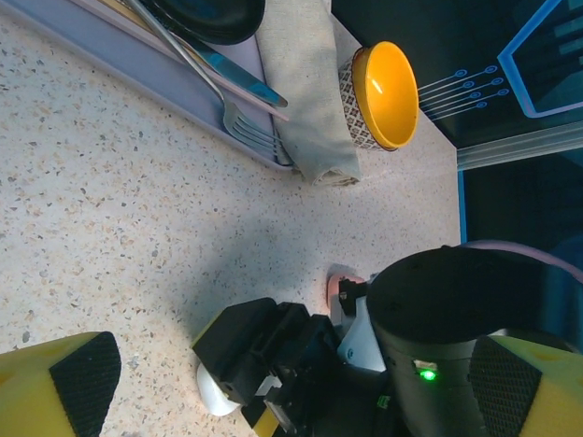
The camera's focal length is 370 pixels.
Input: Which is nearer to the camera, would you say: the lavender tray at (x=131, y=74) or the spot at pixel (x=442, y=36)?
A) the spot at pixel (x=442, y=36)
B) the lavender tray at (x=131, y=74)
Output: B)
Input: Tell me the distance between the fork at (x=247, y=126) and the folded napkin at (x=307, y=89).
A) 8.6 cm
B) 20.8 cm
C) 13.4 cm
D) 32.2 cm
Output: A)
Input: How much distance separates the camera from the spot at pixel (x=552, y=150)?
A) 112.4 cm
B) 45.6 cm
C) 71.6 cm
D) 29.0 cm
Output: C)
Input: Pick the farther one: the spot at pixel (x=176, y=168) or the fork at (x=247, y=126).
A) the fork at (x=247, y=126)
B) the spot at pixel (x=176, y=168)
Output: A)
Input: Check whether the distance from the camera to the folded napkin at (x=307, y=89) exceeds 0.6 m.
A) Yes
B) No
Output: B)
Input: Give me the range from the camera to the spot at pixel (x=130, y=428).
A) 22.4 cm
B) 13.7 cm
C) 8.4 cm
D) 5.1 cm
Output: A)
